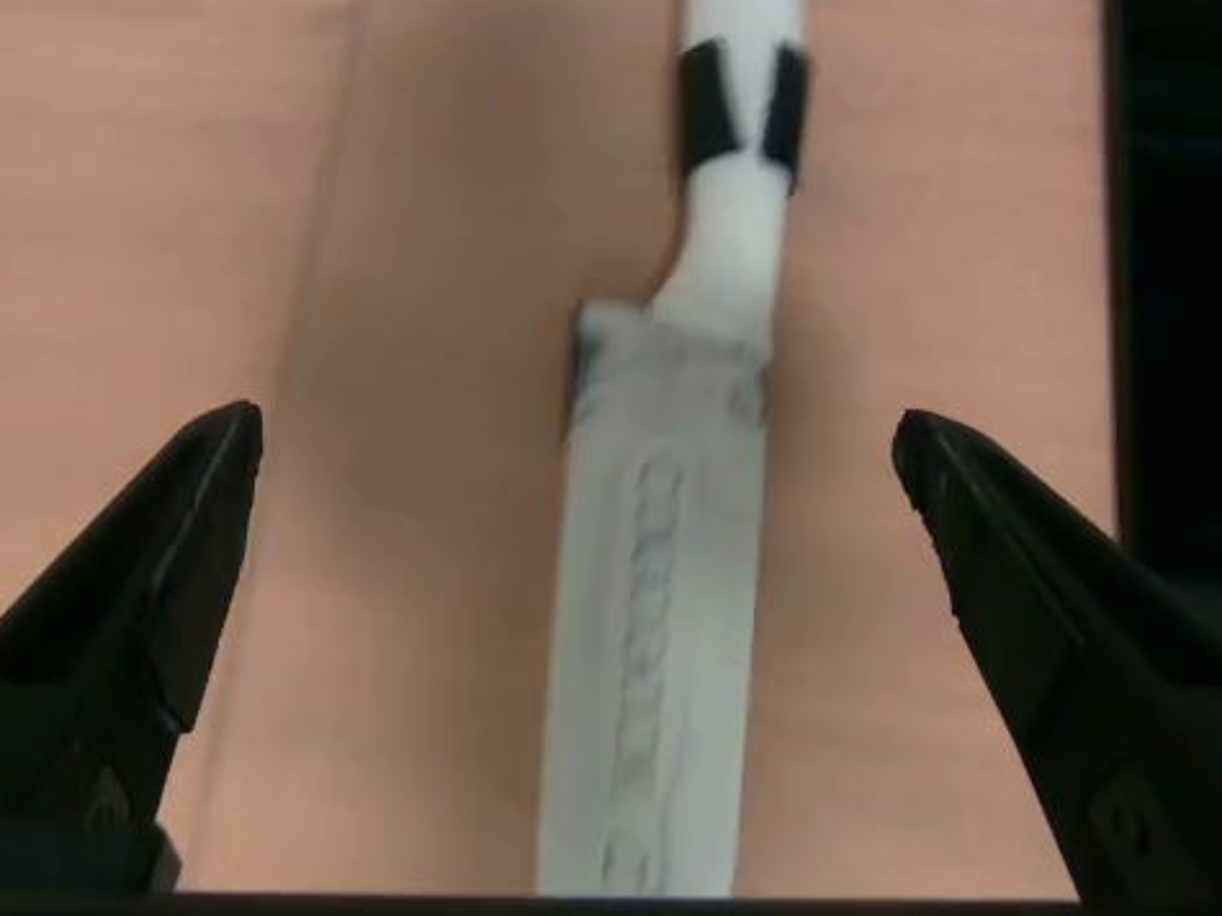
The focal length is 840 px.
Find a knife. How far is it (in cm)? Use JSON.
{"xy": [662, 631], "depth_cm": 18.5}
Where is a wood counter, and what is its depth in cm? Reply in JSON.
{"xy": [91, 199], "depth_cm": 23.2}
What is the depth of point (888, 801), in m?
0.189
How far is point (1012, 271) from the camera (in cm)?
22.1
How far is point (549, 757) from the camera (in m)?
0.188
